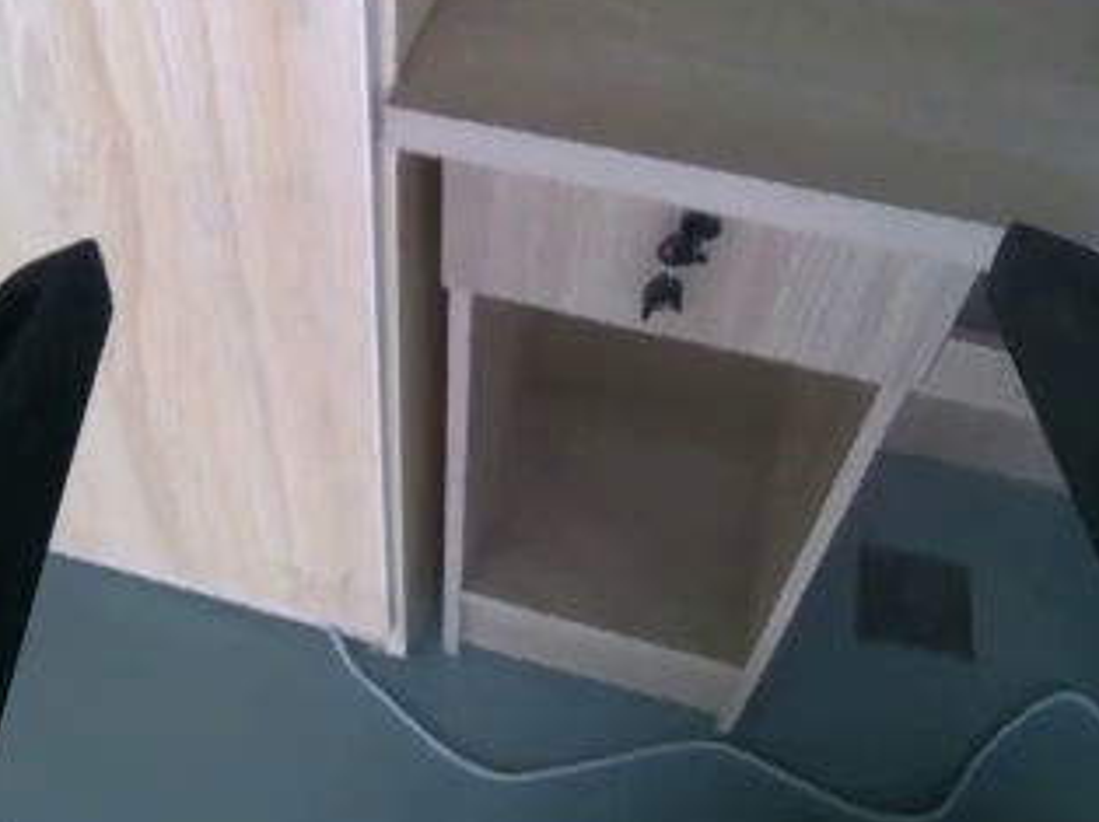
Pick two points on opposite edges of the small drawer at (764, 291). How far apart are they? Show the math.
Actual size ≈ 28.3 cm
Opposite edges: (446, 223), (945, 330)
Size in pixels = √((945 − 446)² + (330 − 223)²) = 510 px
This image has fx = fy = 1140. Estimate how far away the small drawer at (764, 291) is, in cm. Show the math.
Distance = focal length × actual size / size in pixels = 1140 × 28.3 / 510 = 63.3 cm
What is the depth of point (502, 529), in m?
1.078
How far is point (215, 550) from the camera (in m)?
1.005
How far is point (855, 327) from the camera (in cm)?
63.7
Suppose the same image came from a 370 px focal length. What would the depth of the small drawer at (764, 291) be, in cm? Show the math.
Distance = focal length × actual size / size in pixels = 370 × 28.3 / 510 = 20.5 cm
